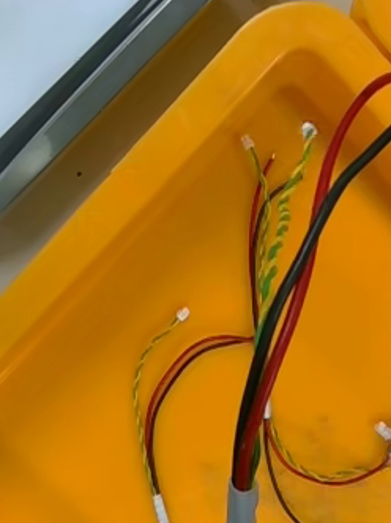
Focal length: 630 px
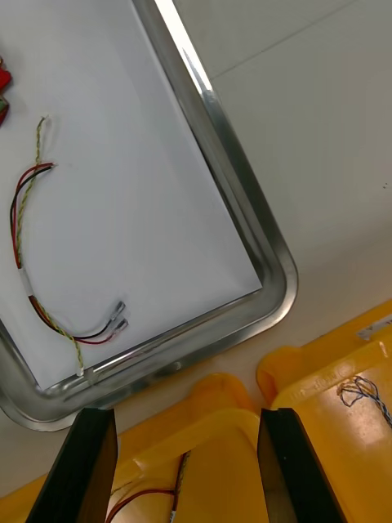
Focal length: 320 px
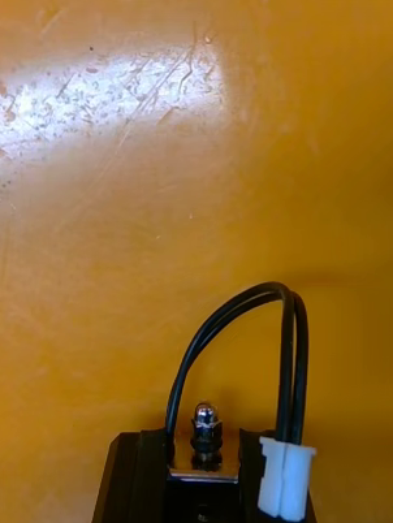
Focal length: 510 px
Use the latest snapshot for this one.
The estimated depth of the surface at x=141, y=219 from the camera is 0.104 metres.
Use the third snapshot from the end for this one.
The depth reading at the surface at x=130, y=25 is 0.275 metres.
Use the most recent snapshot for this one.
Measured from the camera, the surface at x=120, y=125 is 0.101 metres away.
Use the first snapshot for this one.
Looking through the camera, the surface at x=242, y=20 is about 0.275 metres away.
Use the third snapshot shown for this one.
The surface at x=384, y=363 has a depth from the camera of 0.102 metres.
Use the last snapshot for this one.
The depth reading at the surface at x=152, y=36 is 0.097 metres.
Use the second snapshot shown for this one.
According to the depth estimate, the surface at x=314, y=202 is 0.268 metres from the camera.
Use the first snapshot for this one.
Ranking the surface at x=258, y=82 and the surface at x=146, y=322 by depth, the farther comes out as the surface at x=146, y=322.
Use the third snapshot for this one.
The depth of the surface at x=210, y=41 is 0.096 metres.
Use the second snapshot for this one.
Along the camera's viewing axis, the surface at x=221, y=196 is 0.261 metres out.
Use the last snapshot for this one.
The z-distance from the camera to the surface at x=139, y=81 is 0.099 metres.
